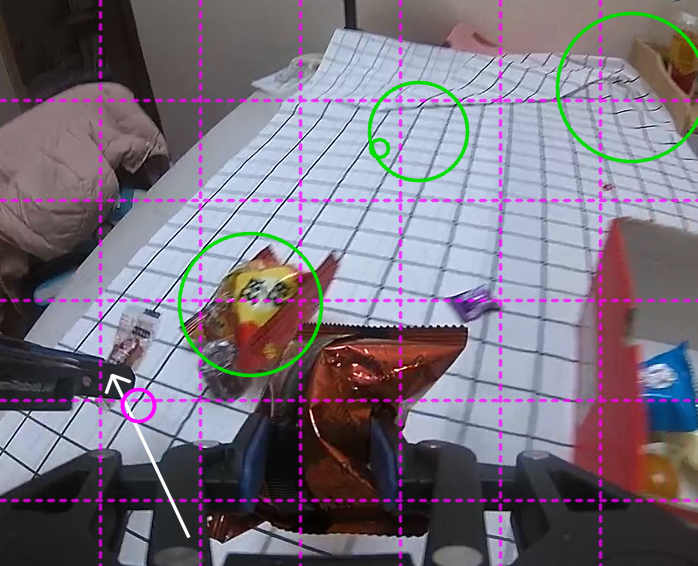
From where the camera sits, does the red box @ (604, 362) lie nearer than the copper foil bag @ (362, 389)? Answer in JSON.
{"result": false}
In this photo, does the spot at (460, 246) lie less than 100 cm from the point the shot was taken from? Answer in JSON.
{"result": true}
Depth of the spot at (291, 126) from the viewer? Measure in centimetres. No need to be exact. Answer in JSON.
{"result_cm": 69}
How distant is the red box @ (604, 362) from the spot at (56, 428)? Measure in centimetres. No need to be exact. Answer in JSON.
{"result_cm": 41}
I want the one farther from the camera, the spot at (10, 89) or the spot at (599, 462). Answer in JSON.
{"result": "spot at (10, 89)"}
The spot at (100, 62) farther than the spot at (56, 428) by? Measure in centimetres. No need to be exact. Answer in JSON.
{"result_cm": 231}
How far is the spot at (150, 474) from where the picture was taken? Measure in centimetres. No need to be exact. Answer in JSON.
{"result_cm": 9}
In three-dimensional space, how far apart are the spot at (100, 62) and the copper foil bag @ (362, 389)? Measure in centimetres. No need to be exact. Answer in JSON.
{"result_cm": 335}
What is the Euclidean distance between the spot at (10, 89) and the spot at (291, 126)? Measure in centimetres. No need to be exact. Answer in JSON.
{"result_cm": 182}
